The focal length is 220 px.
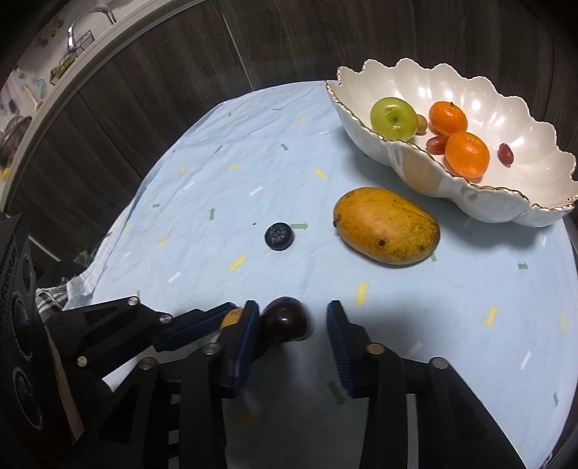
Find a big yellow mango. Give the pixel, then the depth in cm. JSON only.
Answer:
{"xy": [386, 225], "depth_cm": 12.2}

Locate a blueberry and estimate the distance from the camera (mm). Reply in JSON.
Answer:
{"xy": [279, 236], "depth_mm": 163}

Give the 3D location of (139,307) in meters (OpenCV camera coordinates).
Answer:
(-0.096, 0.044, 0.113)

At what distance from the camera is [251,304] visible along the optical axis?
0.370 ft

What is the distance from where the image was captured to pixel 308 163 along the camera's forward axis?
0.218 meters

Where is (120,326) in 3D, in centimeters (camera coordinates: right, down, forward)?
(-10.4, 5.4, 9.9)

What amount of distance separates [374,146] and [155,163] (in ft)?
1.985

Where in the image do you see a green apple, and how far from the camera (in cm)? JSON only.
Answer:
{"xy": [393, 117], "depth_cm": 16.8}

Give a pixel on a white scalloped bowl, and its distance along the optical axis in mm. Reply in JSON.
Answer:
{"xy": [427, 180], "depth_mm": 113}

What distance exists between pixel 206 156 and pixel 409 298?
0.285m

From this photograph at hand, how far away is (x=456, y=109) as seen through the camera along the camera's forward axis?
0.522 ft

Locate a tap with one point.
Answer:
[70,41]

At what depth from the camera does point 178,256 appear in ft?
0.626

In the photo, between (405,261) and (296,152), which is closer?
(405,261)

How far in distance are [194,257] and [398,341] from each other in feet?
0.563

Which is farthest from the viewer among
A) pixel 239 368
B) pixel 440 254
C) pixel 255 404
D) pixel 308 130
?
pixel 308 130

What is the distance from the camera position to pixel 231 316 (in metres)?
0.125

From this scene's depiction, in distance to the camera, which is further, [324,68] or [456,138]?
[324,68]

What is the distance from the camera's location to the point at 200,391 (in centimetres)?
5.1

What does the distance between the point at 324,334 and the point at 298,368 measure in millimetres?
26

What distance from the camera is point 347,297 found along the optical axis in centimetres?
13.4

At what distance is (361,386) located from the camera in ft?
0.196

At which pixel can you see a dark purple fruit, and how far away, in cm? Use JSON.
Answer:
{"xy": [285, 319], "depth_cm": 11.5}
